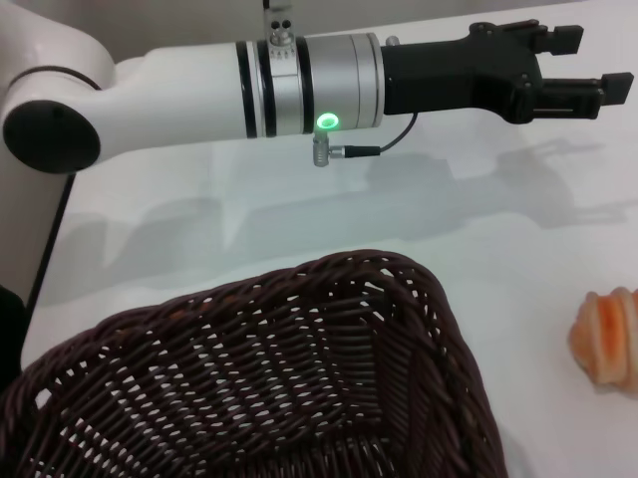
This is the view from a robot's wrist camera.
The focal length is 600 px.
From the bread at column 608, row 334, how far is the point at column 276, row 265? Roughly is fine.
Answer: 24 centimeters
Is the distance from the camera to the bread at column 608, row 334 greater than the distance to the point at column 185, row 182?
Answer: no
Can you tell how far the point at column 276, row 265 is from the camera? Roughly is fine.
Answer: 48 centimeters
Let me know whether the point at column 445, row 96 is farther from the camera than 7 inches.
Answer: yes
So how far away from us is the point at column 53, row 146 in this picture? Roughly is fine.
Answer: 33 centimeters
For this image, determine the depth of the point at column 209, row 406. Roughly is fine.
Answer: 35 centimeters
